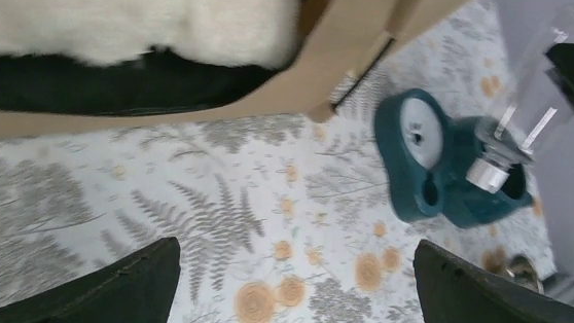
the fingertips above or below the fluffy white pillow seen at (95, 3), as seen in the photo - below
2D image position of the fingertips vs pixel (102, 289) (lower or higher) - higher
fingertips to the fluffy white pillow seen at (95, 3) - 190 mm
